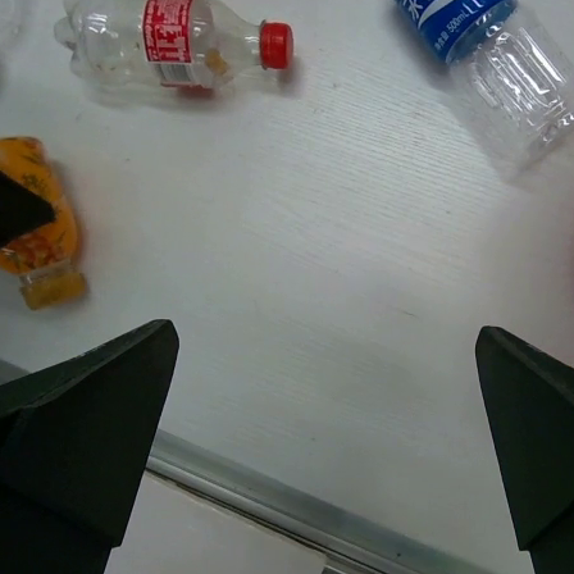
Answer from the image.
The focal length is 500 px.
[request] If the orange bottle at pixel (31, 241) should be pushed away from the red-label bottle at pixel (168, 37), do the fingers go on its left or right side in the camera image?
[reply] right
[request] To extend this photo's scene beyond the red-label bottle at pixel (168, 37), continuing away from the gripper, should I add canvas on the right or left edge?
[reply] left
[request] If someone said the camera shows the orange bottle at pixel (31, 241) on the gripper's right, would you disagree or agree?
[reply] disagree
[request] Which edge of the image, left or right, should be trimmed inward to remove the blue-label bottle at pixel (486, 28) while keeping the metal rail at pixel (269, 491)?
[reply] right
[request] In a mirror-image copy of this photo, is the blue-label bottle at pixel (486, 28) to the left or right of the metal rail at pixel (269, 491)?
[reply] left
